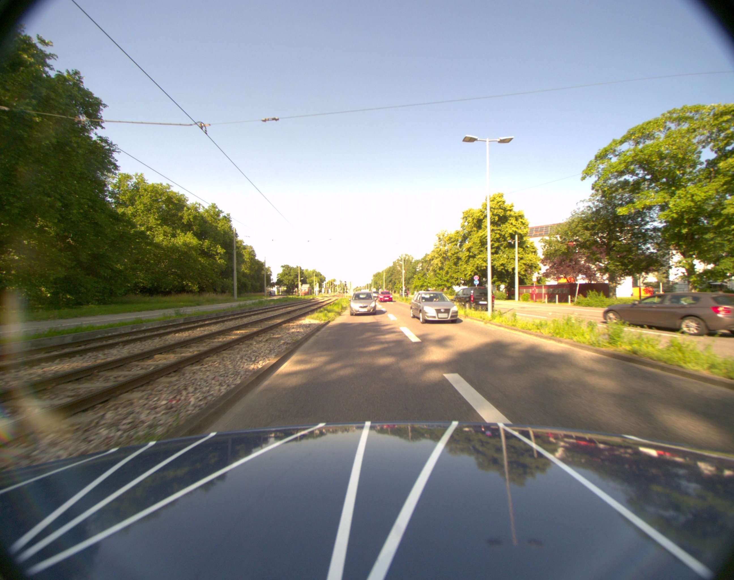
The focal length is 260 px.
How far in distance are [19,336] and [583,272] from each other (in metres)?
54.4

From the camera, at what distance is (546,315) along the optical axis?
17576 millimetres

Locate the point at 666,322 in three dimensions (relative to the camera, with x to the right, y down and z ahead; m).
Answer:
(10.52, 1.06, 9.10)

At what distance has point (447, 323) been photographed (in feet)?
41.9

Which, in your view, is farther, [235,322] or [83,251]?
[83,251]

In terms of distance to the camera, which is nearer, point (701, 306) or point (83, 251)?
point (701, 306)

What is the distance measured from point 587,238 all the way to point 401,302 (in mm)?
20626

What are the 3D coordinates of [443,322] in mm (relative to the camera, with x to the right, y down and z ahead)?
(3800, 1515, 13009)

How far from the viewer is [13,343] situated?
6678 mm

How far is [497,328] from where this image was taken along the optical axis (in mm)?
10124

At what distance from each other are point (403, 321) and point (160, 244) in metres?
42.9

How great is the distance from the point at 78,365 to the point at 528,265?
45.9m

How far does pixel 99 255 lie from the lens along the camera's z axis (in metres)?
23.8

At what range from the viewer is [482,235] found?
39.0 metres

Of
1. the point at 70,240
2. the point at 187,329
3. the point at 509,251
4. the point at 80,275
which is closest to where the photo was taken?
the point at 187,329

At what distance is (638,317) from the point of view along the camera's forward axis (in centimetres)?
1030

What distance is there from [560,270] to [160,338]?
53.6 metres

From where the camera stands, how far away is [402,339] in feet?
29.3

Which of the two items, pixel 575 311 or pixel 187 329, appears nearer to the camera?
pixel 187 329

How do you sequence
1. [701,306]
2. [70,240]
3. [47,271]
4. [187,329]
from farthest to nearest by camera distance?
[70,240] > [47,271] > [187,329] > [701,306]

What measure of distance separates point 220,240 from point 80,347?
170 ft

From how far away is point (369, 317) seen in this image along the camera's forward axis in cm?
1669

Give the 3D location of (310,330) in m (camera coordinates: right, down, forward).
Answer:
(-2.38, 1.55, 10.57)
